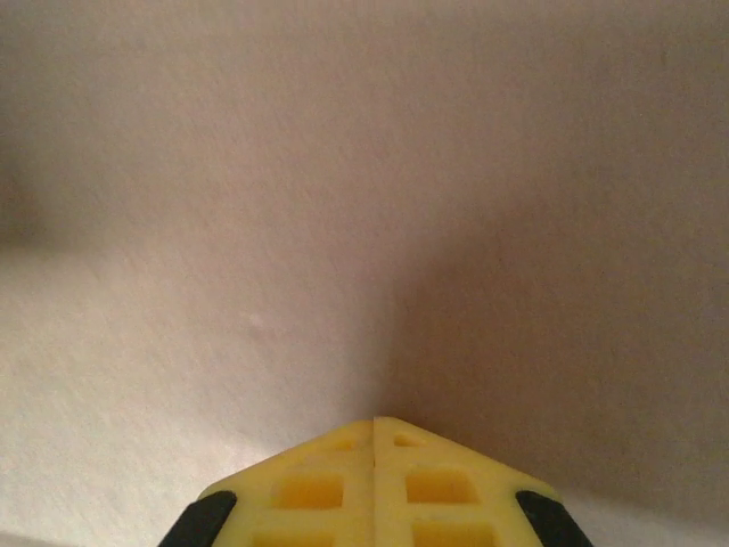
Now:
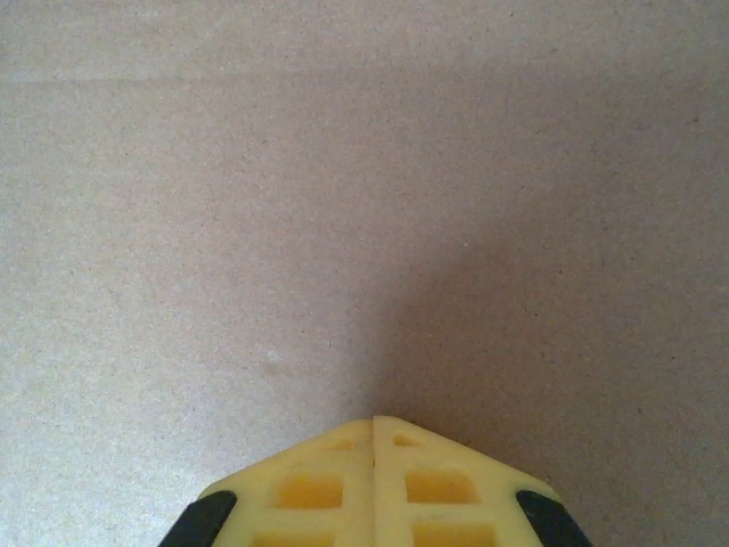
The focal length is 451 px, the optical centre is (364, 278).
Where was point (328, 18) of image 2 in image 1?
out of view
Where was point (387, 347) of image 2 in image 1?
[372, 242]
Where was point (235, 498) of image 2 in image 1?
on the gripper
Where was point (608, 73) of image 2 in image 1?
out of view
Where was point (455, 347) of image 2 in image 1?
[438, 239]
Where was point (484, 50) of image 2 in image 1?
out of view
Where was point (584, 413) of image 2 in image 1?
[564, 299]
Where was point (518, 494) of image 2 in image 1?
on the gripper
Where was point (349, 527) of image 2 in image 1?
on the gripper
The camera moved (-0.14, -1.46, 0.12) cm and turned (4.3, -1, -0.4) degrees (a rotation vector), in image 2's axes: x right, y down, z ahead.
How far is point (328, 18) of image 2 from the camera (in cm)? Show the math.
In image 1: out of view, so can't triangulate
Depth by eye: about 9.7 cm
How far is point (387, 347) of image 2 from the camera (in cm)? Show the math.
In image 1: (372, 242)
Lens distortion: small
Without the rotation = (372, 242) rotated by (-4.3, 1, 0.4) degrees = (380, 276)
Shift in y = 276 - 347 = -71 px
Pixels from centre = 276 - 278 = -2 px
Depth = (focal length * move down - pixels from centre * move ahead) / shift = (451 * (-1.46) - (-2) * 0.12) / (-71) = (-658.46 - (-0.24)) / (-71) = -658.22 / (-71) = 9.3 cm
